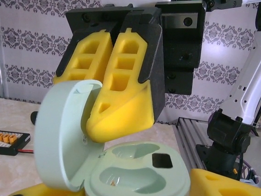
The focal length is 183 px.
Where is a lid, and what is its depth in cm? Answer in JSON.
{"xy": [64, 132], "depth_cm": 5.3}
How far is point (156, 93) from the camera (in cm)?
10.4
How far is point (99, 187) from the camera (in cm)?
6.0
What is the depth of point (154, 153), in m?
0.082
